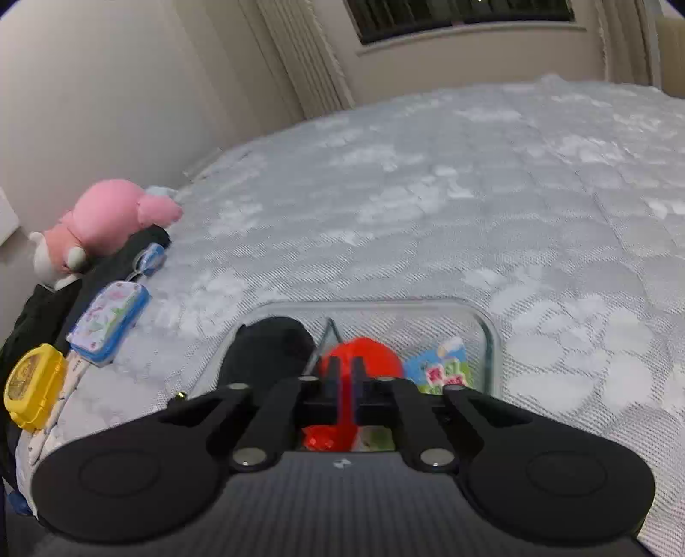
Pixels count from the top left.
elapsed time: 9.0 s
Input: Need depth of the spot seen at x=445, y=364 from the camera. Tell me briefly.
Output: Approximately 17.9 cm.
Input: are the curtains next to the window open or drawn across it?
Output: open
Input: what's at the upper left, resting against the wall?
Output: it's a pink stuffed toy.
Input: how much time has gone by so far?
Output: 9.0 seconds have gone by.
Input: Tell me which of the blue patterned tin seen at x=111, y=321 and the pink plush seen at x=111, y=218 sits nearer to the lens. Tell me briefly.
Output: That would be the blue patterned tin.
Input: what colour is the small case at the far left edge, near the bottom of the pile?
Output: yellow
